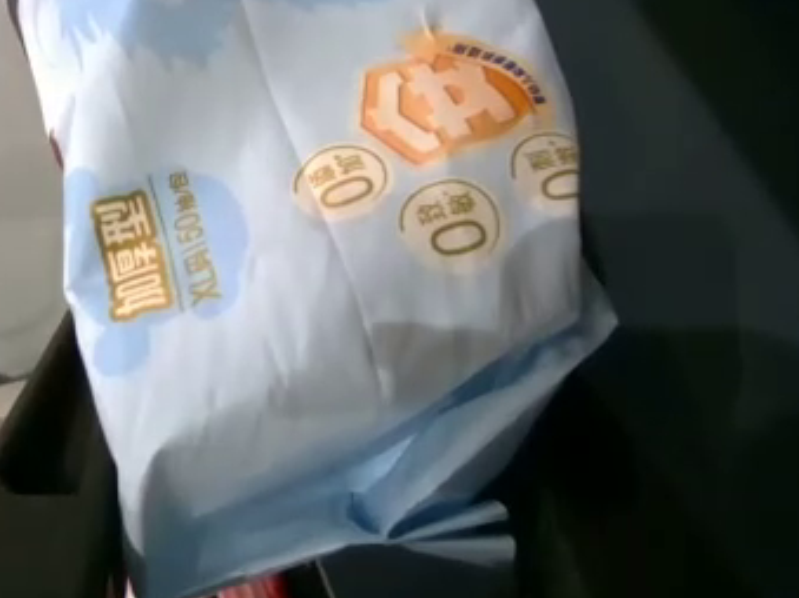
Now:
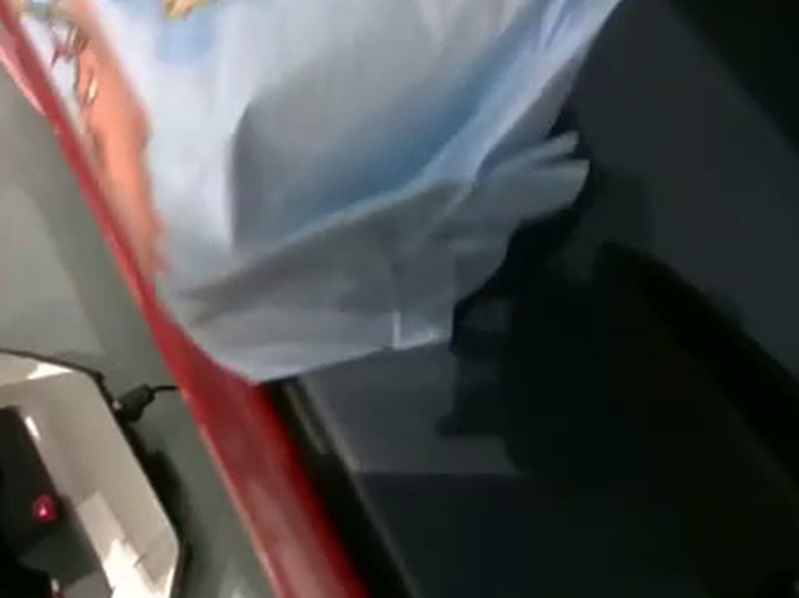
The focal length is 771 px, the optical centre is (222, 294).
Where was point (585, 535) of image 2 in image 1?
out of view
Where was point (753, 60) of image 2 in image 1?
out of view
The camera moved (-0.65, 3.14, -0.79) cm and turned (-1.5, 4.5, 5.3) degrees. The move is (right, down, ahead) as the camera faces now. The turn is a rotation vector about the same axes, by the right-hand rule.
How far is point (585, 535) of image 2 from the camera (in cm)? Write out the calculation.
In image 1: out of view, so can't triangulate
Estimated depth ~ 16.6 cm
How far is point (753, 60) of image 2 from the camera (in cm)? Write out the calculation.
In image 1: out of view, so can't triangulate
Estimated depth ~ 19.0 cm
